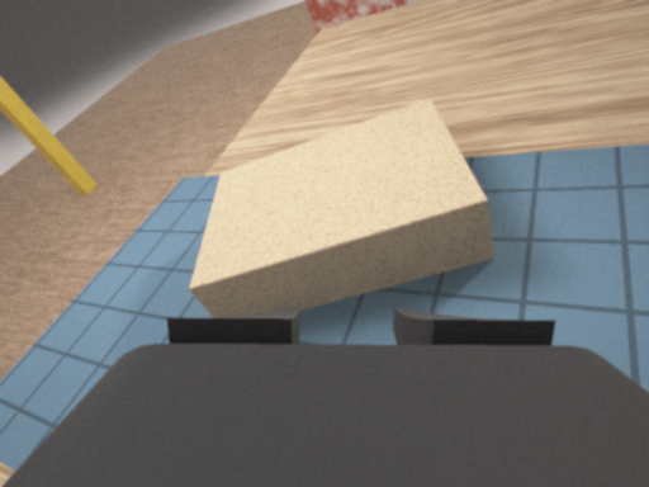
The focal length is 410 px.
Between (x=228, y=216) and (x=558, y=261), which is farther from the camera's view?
(x=228, y=216)

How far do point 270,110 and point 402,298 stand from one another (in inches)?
15.39

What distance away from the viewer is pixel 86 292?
1.319 ft

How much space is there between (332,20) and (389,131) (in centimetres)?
52.5

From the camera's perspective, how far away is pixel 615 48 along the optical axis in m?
0.374

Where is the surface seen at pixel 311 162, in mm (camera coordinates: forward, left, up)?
(324, 10, 63)

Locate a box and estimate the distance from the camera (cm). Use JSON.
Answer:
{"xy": [342, 217], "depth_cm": 26.1}

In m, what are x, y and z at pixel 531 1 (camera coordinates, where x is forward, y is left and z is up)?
(0.511, -0.257, 0.299)

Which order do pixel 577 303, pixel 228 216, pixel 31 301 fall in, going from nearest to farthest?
pixel 577 303 → pixel 228 216 → pixel 31 301

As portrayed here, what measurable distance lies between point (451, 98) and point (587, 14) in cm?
18.0

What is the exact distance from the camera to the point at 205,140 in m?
2.743

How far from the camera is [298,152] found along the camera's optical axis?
343 millimetres

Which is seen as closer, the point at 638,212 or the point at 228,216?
the point at 638,212

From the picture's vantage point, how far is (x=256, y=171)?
13.62 inches

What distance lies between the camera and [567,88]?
0.358m

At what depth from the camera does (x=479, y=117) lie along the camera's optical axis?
1.229ft

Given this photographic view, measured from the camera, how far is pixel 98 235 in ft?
7.589

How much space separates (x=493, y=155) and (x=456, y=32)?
0.927 feet
